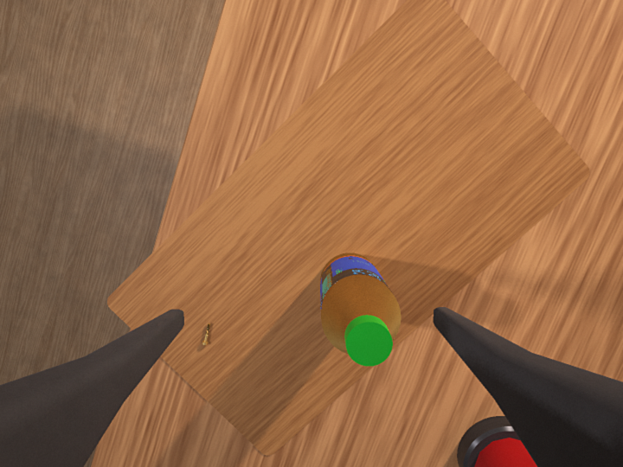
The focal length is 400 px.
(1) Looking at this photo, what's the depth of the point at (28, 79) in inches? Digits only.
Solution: 41.4
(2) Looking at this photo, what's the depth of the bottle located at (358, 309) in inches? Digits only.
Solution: 10.8
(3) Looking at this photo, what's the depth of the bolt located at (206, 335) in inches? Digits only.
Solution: 16.3
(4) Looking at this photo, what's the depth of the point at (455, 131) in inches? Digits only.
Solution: 15.2
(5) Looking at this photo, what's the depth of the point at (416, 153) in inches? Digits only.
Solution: 15.4
